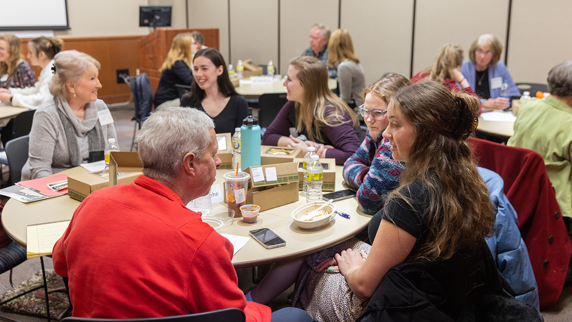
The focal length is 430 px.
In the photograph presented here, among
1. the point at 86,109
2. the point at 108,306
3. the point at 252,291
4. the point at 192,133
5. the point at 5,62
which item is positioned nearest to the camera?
the point at 108,306

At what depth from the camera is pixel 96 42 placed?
8289 mm

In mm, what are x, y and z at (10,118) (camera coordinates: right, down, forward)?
(-2500, -383, 3891)

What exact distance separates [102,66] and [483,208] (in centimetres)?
824

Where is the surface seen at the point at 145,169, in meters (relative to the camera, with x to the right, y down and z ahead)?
(-0.41, 0.03, 1.26)

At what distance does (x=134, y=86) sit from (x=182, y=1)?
4945 millimetres

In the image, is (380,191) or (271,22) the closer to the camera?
(380,191)

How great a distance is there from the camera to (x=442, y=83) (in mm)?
1559

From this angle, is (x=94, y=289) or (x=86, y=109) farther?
(x=86, y=109)

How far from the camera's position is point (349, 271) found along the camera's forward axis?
165 centimetres

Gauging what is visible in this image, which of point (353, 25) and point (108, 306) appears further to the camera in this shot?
point (353, 25)

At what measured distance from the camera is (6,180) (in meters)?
4.32

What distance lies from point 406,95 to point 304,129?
5.02 feet

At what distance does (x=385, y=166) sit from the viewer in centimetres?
187

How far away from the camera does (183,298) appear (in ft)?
3.53

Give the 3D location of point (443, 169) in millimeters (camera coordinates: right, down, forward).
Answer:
(518, 29, 1413)

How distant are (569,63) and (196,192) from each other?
2.53 m

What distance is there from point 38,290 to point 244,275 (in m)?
1.24

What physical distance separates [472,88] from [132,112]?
6.09m

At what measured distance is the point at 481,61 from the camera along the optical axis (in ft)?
14.7

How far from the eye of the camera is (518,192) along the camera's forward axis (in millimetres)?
2281

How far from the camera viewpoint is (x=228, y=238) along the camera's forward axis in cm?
169

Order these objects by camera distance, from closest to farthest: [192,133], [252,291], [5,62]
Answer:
[192,133] → [252,291] → [5,62]
